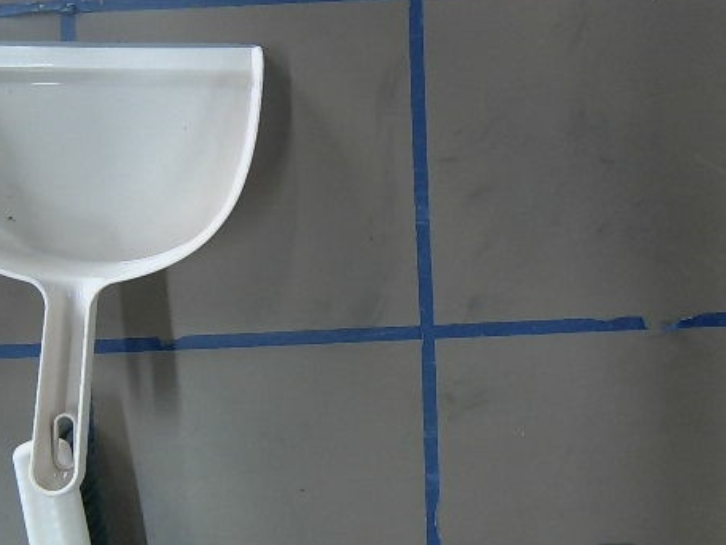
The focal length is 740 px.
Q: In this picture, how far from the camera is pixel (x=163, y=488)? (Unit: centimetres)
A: 51.3
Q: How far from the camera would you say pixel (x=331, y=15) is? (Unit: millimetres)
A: 514
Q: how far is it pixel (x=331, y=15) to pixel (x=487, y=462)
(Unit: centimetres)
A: 33.2
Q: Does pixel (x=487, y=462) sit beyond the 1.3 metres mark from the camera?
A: No
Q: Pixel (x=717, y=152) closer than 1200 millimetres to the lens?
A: Yes
